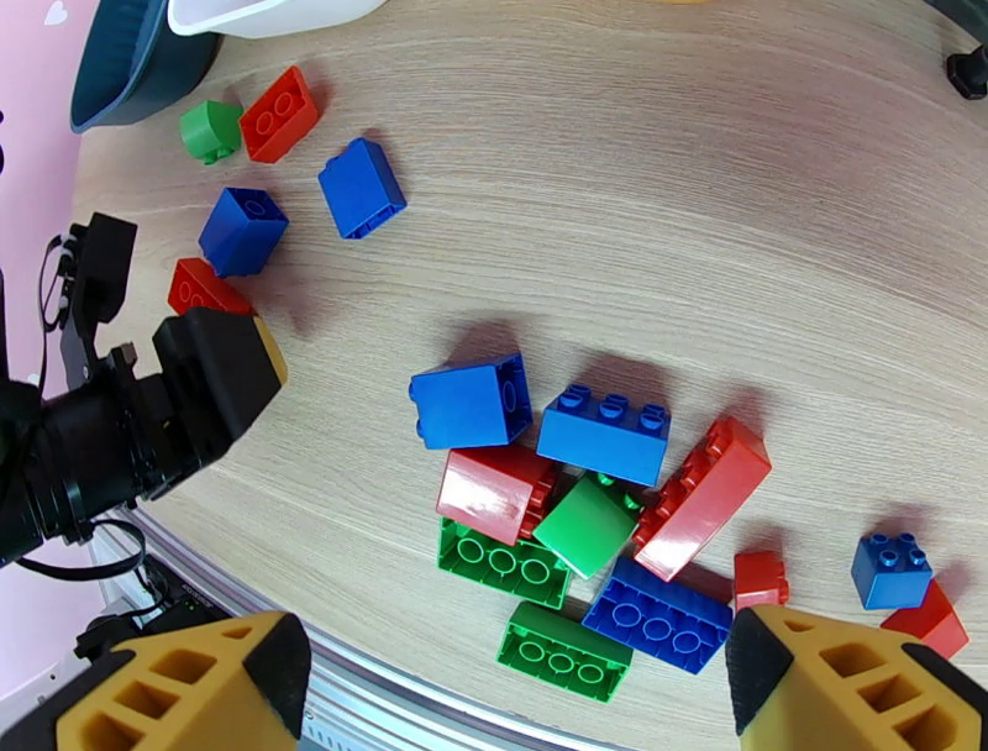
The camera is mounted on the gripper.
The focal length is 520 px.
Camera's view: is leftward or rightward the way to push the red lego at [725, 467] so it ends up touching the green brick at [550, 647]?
leftward
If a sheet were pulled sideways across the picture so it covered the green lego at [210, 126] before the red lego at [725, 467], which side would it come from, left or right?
left
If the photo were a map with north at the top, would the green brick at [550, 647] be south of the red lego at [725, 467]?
yes
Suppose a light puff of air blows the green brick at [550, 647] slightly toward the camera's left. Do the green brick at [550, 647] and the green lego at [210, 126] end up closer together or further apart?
closer together
